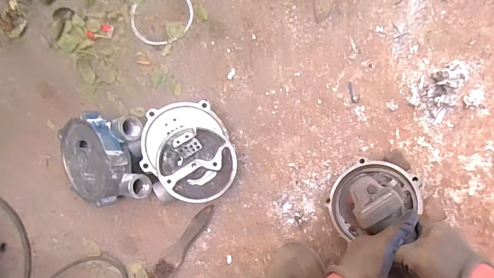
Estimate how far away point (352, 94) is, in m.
0.69
